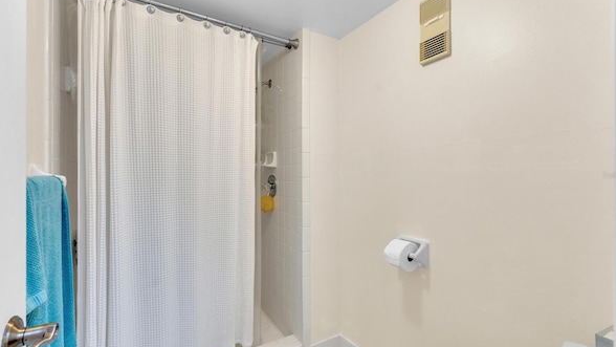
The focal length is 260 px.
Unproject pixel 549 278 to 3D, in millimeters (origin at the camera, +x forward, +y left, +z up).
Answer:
(900, -812, -353)

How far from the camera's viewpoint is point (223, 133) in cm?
145

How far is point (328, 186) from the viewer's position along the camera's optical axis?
1734 mm

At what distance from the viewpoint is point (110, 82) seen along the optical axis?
1.20m

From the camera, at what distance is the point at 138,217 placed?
1.25 meters

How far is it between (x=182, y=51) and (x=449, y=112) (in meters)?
1.34

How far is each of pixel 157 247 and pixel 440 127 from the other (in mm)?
1477

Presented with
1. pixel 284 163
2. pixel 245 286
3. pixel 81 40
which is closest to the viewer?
pixel 81 40

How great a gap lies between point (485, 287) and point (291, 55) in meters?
1.65

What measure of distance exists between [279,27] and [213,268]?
151 centimetres

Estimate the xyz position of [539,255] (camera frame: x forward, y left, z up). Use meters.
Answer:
(0.92, -0.80, -0.28)

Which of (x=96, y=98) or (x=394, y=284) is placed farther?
(x=394, y=284)

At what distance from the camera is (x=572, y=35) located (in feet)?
2.80

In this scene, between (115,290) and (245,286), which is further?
(245,286)

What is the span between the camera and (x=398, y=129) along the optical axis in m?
1.38

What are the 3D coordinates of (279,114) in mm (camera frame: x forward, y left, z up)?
(1927, 215, 432)

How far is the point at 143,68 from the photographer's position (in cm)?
125

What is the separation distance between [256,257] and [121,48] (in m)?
1.30

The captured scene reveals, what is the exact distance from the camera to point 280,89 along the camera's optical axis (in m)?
1.91

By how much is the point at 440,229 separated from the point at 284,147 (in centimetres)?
109

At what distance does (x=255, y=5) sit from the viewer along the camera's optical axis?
1438 mm

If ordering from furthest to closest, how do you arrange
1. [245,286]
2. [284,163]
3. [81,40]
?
1. [284,163]
2. [245,286]
3. [81,40]

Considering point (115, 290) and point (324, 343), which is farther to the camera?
point (324, 343)
